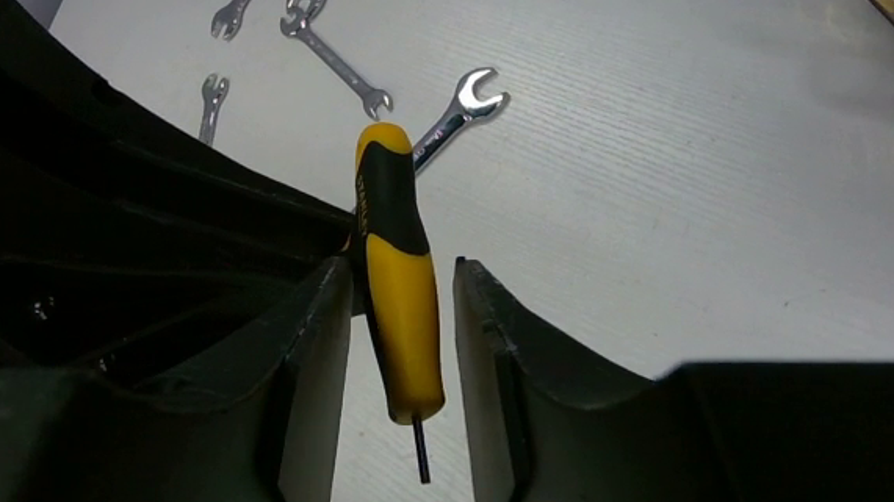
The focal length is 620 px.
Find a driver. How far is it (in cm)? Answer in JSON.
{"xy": [403, 297], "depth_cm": 13.1}
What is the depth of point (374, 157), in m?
0.155
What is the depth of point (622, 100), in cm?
35.6
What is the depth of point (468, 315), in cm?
10.3
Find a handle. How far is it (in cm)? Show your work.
Position in the image: (398, 266)
Endpoints: (365, 284), (433, 272)
Size in pixels = √((433 − 365)² + (284 − 272)²) = 69 px
Actual size ≈ 1.5 cm
Depth = focal length × actual size ÷ size in pixels = 620 × 1.5 ÷ 69 = 13.5 cm
